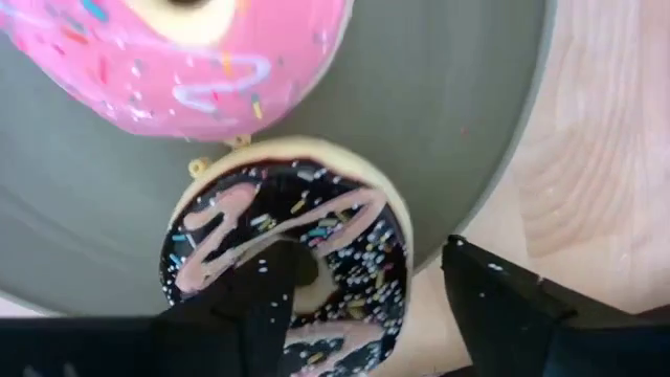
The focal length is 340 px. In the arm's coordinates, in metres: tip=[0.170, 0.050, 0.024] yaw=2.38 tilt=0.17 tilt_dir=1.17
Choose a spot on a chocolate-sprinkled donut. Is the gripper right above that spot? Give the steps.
Chocolate-sprinkled donut: pixel (345, 224)
Where the gripper would land: (369, 247)
Offset right in the picture ≈ -0.008 m
Offset up in the picture ≈ 0.013 m
Picture right, in the arm's axes = (cos(yaw), sin(yaw)) = (cos(2.38), sin(2.38)) = (-0.724, 0.690)
Picture up, in the arm's axes = (-sin(yaw), cos(yaw)) = (-0.690, -0.724)
Move = offset right * picture right + offset up * picture up = -0.008 * (-0.724, 0.690) + 0.013 * (-0.690, -0.724) = (-0.003, -0.015) m
Goal = tip + move = (0.170, 0.050) + (-0.003, -0.015) = (0.167, 0.035) m
Length of the move = sqrt((-0.003)^2 + (-0.015)^2) = 0.015 m
Lined up (within 0.02 m)? 0.015 < 0.02, so yes
